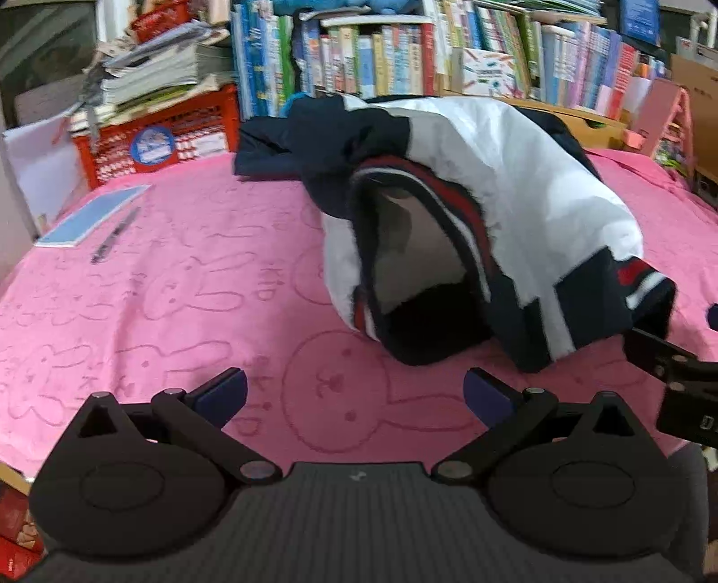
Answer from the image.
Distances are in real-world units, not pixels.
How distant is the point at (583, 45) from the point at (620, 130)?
roughly 207 millimetres
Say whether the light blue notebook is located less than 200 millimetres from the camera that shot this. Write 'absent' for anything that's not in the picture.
nope
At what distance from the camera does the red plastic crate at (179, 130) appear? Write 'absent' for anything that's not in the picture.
roughly 495 millimetres
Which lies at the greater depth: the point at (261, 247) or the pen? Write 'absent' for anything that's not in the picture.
the pen
